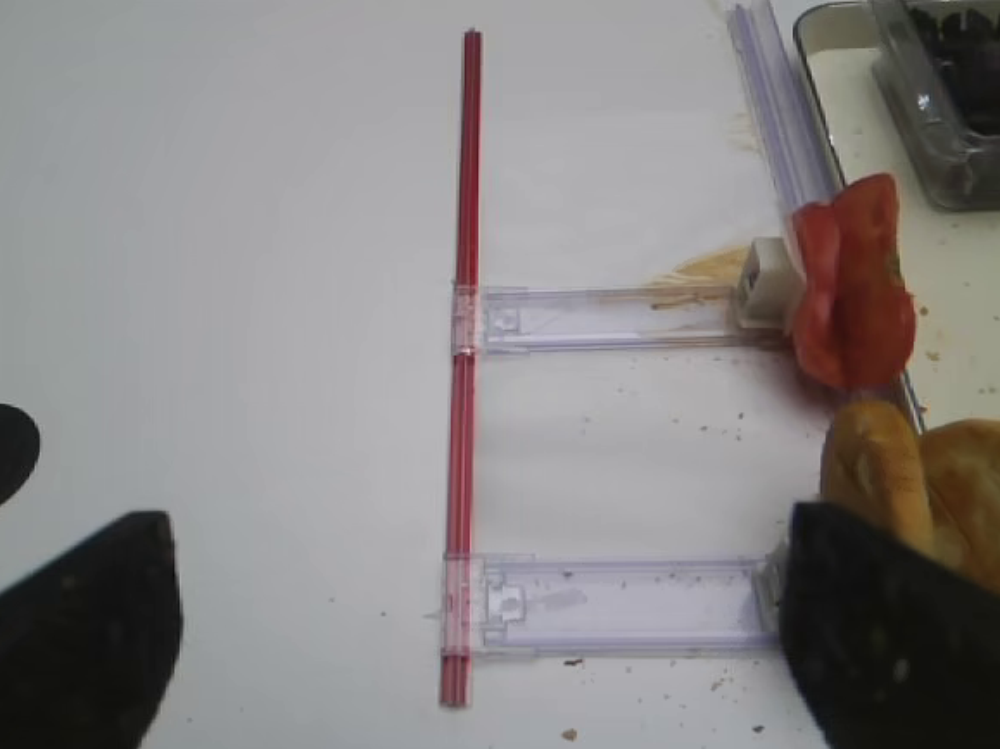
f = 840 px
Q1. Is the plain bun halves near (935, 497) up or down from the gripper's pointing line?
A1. down

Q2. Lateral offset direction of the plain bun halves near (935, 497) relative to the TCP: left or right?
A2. right

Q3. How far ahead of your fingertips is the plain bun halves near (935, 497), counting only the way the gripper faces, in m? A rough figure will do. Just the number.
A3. 0.12

